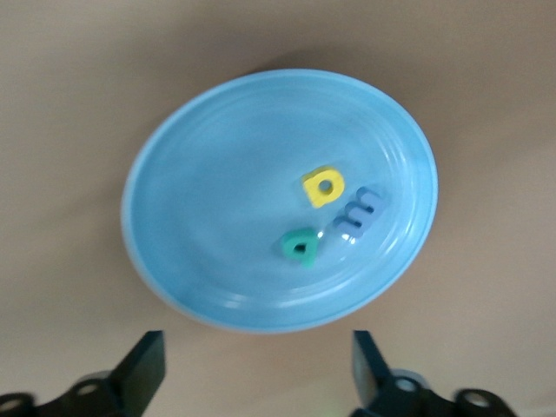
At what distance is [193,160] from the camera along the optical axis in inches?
7.79

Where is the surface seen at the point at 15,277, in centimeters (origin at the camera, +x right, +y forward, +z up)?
(-18.5, 23.3, -4.6)

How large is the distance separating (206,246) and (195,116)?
0.304 feet

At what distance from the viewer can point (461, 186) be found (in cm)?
25.2

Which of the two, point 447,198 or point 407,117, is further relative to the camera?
point 447,198

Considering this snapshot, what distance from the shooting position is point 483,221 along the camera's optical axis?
0.275 m

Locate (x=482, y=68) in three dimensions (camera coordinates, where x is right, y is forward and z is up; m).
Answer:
(0.124, 0.204, 0.088)

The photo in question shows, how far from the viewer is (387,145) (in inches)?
8.21

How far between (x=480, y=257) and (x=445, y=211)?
7.4 centimetres

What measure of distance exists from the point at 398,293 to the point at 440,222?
0.256 feet

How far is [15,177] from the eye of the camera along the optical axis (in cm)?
19.5

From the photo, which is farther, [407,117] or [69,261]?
[69,261]

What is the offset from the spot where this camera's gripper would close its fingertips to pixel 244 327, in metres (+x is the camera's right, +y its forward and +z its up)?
(-0.018, 0.097, -0.028)

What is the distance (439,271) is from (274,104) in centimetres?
21.5

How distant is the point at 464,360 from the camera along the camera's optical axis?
1.278 feet

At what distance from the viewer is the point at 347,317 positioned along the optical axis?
12.27 inches

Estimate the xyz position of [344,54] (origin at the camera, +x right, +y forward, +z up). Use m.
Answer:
(0.036, 0.187, 0.088)

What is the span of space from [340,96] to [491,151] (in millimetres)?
131

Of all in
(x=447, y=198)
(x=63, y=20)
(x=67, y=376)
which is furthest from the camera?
(x=67, y=376)

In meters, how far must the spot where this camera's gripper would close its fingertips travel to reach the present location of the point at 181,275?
0.093

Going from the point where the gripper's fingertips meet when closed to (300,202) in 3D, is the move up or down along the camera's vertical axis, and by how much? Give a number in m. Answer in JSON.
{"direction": "up", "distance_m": 0.069}

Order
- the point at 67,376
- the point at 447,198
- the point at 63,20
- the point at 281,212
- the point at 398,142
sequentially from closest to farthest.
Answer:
the point at 63,20
the point at 398,142
the point at 281,212
the point at 447,198
the point at 67,376

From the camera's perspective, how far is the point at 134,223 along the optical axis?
197 mm

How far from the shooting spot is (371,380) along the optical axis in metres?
0.118

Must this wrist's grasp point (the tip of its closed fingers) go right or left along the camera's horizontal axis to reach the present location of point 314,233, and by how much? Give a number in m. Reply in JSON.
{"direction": "right", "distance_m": 0.034}

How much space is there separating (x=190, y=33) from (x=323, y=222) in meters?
0.143
